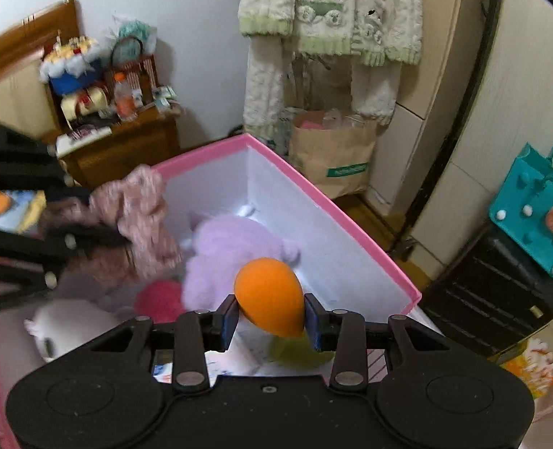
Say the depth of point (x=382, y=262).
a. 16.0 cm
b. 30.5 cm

a

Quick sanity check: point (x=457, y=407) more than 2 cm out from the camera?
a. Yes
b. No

a

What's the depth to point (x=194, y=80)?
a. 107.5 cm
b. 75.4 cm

a

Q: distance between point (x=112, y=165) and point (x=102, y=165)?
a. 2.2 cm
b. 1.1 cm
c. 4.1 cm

c

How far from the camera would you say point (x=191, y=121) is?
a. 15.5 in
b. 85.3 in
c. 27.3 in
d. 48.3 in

d

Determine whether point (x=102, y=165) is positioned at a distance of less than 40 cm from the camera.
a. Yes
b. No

b

